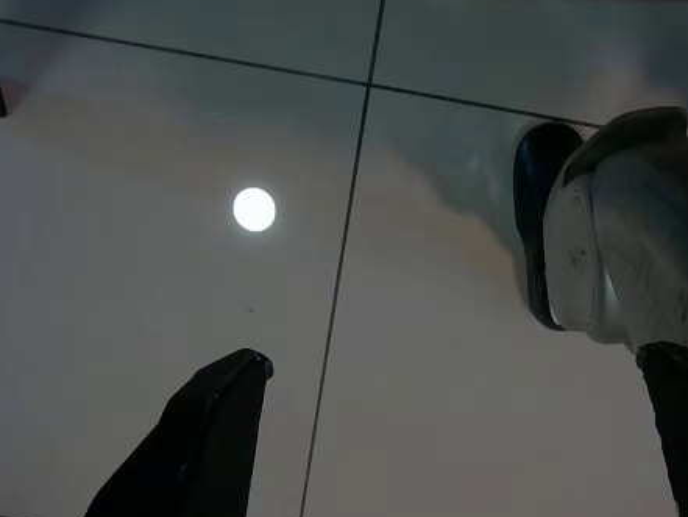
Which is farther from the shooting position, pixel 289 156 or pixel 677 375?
pixel 289 156

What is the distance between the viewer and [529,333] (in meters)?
0.600

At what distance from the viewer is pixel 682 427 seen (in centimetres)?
9.2

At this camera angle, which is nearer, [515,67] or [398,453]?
[515,67]

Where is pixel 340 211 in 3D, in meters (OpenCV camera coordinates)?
(-0.002, -0.043, 0.599)

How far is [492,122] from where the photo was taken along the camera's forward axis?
0.559 meters

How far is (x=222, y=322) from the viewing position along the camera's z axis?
64.4cm

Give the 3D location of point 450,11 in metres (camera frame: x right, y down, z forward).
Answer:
(0.091, -0.209, 0.541)

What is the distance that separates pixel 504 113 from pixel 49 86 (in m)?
0.414

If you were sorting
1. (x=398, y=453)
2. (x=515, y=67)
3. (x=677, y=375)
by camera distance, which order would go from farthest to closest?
(x=398, y=453) > (x=515, y=67) > (x=677, y=375)

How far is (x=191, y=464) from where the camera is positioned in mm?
76

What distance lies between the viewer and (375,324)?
62.0cm

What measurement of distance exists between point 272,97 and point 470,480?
0.431 metres

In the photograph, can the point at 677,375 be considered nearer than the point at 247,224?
Yes

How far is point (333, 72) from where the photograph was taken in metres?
0.570

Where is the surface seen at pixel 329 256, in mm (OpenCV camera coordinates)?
(-12, -1, 611)

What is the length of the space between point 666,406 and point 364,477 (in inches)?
23.92

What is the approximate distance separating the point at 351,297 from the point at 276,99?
0.642ft

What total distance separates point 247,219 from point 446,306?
0.208 metres

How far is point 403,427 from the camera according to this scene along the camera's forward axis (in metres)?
0.644

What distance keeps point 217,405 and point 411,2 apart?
522 millimetres

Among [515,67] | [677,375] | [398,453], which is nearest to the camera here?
[677,375]

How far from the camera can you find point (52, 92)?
23.93 inches
